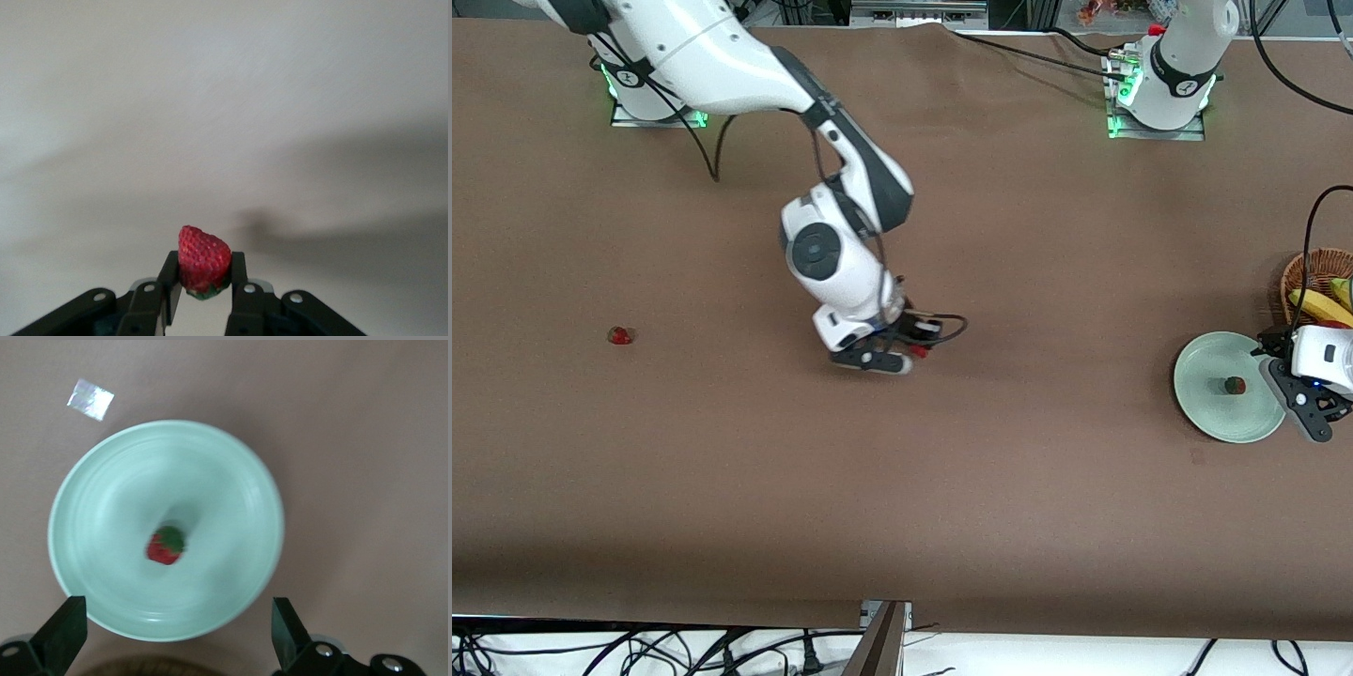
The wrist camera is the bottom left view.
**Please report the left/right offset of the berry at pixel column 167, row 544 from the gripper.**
17 millimetres left

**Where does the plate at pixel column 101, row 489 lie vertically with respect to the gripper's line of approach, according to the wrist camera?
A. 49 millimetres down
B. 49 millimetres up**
B.

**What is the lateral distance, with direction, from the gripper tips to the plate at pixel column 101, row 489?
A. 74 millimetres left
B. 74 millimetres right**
A.

